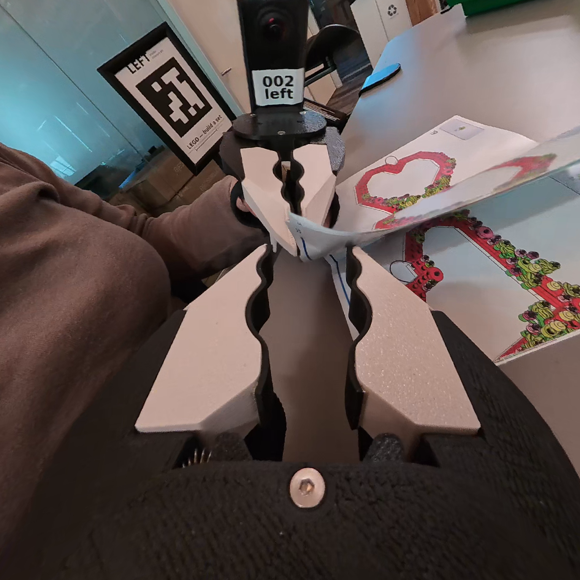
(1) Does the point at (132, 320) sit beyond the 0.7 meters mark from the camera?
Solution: no
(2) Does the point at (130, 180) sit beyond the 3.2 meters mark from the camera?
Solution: no
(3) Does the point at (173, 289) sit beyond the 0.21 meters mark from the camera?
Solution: yes
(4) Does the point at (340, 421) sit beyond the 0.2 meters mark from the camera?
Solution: no
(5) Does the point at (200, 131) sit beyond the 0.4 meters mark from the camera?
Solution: yes
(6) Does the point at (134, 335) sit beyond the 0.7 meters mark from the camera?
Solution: no
